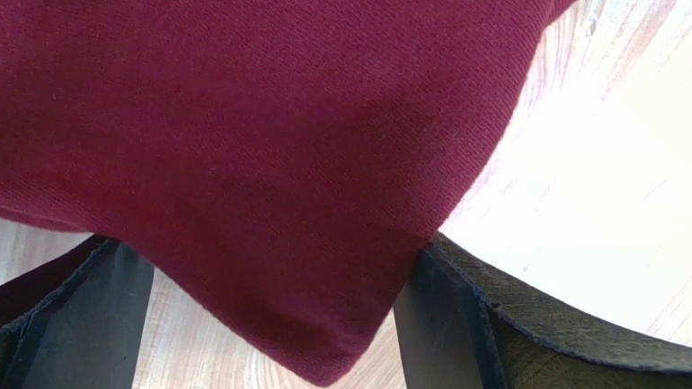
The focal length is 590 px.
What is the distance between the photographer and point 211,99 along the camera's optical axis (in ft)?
0.36

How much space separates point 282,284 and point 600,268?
0.426 feet

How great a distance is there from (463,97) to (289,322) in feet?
0.21

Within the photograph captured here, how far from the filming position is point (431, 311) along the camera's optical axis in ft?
0.36

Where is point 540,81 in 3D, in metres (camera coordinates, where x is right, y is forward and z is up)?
(0.052, 0.163, 0.031)

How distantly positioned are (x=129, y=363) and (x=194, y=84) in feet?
0.20

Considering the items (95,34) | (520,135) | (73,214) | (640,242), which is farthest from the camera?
(640,242)

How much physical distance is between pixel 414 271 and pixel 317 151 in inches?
1.24

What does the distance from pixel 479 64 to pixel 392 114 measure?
19 millimetres

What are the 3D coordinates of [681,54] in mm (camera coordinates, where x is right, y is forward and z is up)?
(93, 174, 40)

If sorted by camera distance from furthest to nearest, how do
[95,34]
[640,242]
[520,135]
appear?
[640,242], [520,135], [95,34]

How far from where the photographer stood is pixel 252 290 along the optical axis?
0.13 metres

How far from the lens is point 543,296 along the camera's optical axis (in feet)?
0.32

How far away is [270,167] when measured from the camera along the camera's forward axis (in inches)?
4.73

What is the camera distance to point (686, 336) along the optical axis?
25.5 centimetres

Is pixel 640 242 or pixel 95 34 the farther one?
pixel 640 242

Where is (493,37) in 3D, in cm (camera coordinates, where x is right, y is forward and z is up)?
(2.8, 11.5, 3.0)

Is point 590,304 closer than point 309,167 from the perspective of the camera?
No

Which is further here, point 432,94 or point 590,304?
point 590,304

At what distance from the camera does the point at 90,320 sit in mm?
94

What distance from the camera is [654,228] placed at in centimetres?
21.2

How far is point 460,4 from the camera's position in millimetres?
110

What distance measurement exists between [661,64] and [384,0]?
10.5 centimetres
